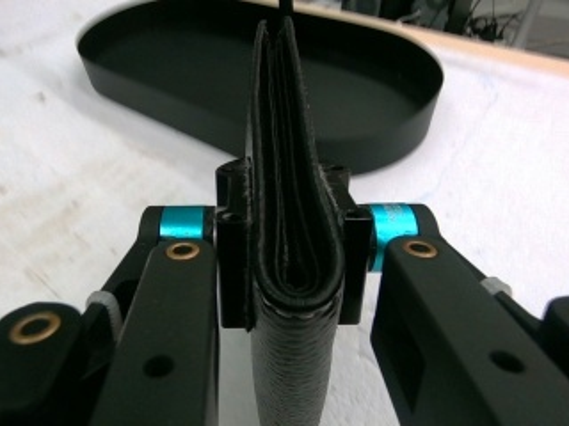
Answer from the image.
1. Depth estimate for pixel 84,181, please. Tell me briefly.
Looking through the camera, pixel 84,181 is about 22.8 cm away.
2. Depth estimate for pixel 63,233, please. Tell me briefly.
Looking through the camera, pixel 63,233 is about 20.0 cm away.
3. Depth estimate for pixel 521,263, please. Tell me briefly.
Looking through the camera, pixel 521,263 is about 18.8 cm away.
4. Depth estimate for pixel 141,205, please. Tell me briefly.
Looking through the camera, pixel 141,205 is about 21.4 cm away.
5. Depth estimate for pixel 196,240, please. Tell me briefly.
Looking through the camera, pixel 196,240 is about 7.9 cm away.
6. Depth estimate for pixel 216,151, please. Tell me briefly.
Looking through the camera, pixel 216,151 is about 24.6 cm away.
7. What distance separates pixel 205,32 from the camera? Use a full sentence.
From the look of it, pixel 205,32 is 36.8 cm from the camera.
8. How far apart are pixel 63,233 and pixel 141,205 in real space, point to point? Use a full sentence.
The vector from pixel 63,233 to pixel 141,205 has a length of 4.4 cm.
